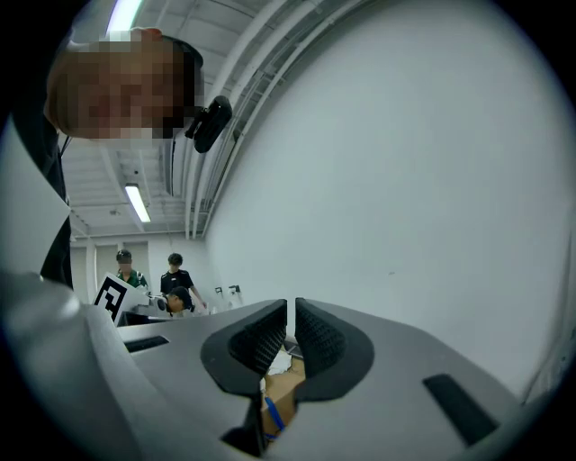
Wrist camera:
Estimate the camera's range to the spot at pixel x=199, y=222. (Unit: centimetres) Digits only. 343.3
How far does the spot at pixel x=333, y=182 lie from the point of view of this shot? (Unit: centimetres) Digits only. 67.5
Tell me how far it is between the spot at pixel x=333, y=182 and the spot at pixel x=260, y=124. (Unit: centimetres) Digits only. 120.3
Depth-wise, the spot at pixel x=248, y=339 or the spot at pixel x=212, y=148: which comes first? spot at pixel x=248, y=339
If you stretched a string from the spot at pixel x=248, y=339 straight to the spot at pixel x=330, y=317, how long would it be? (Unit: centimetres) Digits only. 5.0
